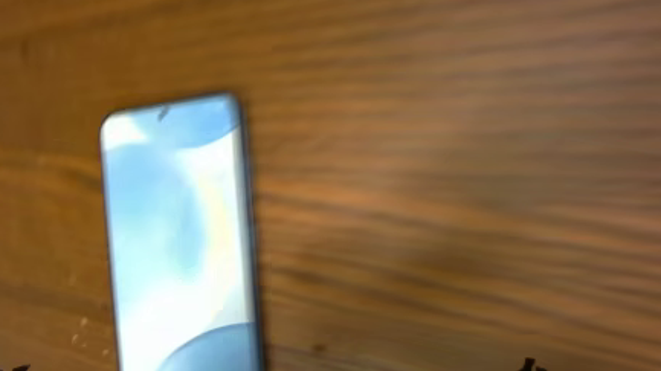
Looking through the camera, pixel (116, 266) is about 22.4 centimetres away.
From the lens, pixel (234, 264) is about 21.2 centimetres away.
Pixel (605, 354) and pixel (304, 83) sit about 15.5 centimetres from each other.
